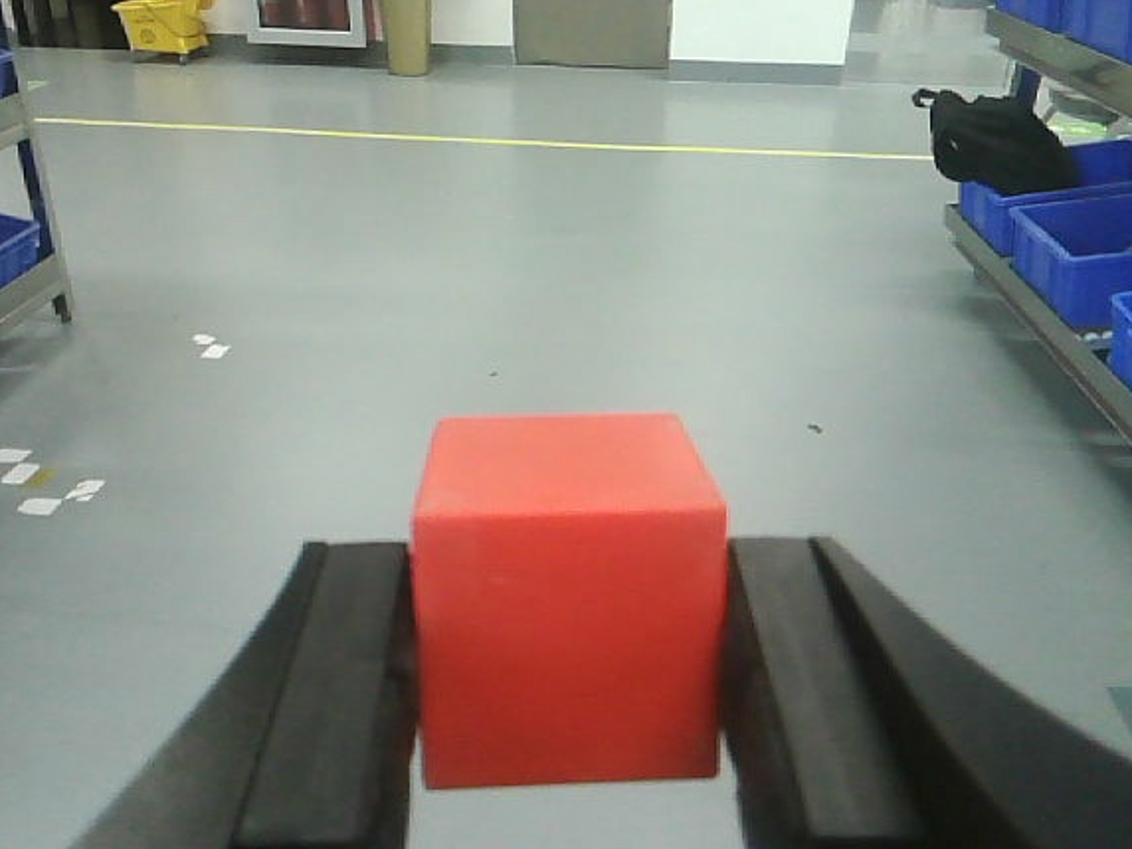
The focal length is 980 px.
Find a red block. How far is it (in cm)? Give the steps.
Location: (568, 533)
Edges: (567, 416), (574, 780)
Size in pixels = √((574 - 567)² + (780 - 416)²) = 364 px
Actual size ≈ 4.5 cm
Distance from the camera = focal length · actual size / size in pixels = 980 · 4.5 / 364 = 12.1 cm
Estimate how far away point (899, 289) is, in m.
2.665
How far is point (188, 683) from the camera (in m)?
1.389
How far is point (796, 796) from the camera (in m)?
0.083
